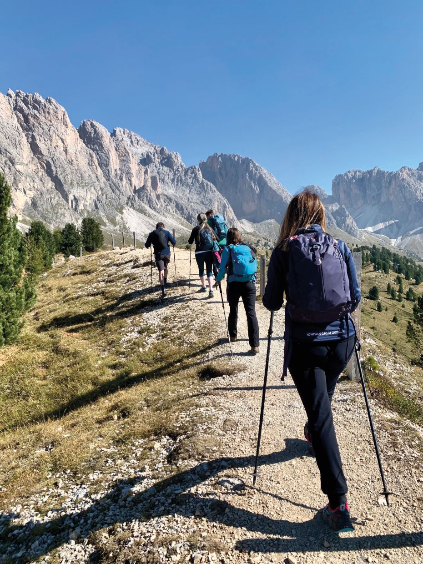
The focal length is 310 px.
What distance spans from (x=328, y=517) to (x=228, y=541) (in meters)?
1.10

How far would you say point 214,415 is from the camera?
19.7 feet

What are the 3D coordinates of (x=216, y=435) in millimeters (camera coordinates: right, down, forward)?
(89, 2624, 5371)

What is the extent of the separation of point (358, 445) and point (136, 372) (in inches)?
254

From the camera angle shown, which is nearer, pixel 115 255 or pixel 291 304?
pixel 291 304

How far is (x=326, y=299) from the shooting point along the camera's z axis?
305cm

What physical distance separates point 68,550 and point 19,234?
1352cm

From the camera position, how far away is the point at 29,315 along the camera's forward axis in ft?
57.4

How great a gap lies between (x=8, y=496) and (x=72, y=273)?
911 inches

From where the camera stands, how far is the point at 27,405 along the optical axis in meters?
8.56

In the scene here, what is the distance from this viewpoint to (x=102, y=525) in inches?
156

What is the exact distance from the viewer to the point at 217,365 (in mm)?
8297

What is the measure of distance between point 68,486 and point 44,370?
6.85 m

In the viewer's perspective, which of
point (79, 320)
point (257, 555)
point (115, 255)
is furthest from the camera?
point (115, 255)

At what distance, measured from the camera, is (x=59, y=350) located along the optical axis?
12.0 meters

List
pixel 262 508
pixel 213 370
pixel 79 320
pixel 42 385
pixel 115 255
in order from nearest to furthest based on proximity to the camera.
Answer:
pixel 262 508 → pixel 213 370 → pixel 42 385 → pixel 79 320 → pixel 115 255

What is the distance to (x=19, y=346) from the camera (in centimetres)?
1275

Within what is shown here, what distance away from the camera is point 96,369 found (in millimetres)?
9898

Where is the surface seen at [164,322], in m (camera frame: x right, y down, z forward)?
(-1.89, 1.64, 12.64)

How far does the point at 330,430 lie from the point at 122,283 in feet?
58.4

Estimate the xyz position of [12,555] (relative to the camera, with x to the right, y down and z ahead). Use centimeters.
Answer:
(-243, 333, 383)

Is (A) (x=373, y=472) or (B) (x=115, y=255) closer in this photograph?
(A) (x=373, y=472)
